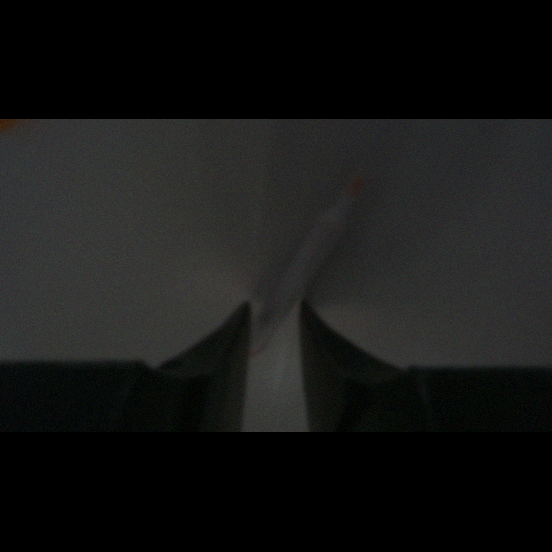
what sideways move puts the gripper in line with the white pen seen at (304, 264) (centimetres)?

right 1.5 centimetres

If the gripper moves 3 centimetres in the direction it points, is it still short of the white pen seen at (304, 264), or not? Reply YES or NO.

NO

